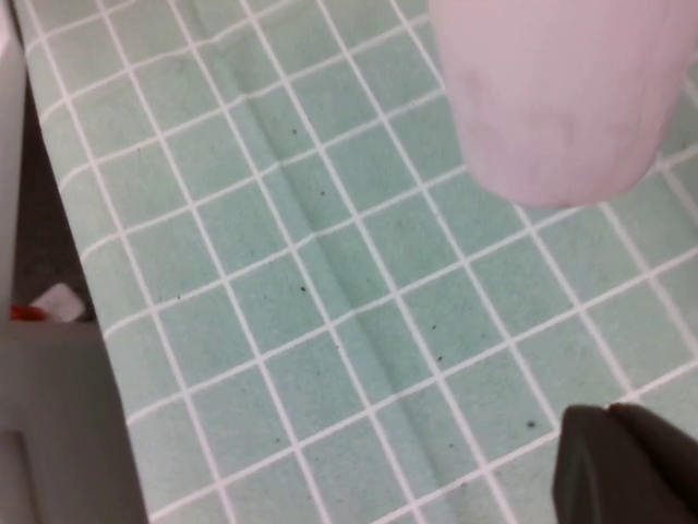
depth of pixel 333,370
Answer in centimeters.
Looks like 33.1 centimeters.

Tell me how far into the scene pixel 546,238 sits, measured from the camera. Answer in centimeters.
It's about 35.3 centimeters away.

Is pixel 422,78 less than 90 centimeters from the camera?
yes

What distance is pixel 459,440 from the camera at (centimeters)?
31.9 centimeters from the camera.

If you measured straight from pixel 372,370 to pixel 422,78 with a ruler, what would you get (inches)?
~7.0 inches

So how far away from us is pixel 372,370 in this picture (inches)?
13.0 inches from the camera.

